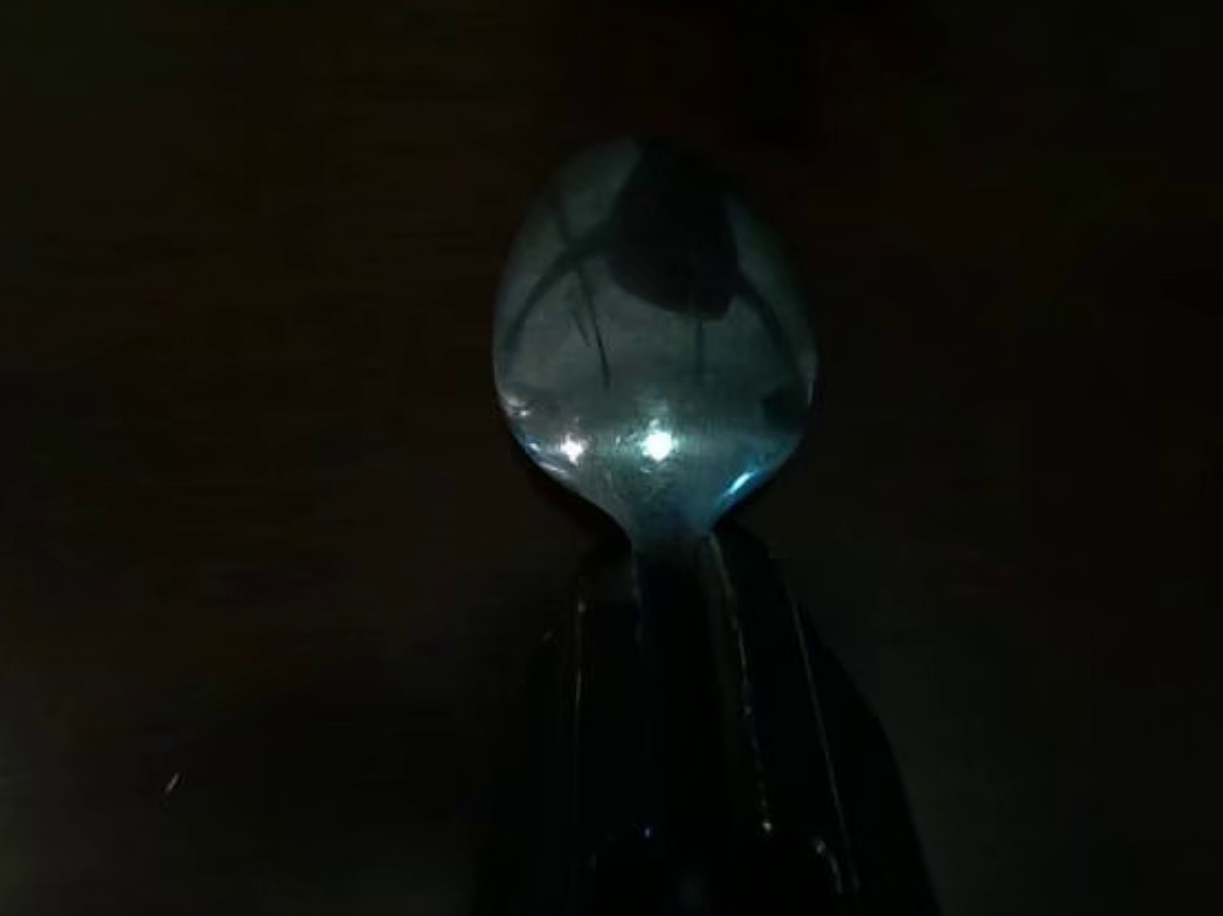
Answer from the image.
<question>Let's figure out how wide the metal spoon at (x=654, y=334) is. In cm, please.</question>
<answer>3.7</answer>
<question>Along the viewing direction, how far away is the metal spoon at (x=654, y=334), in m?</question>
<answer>0.099</answer>
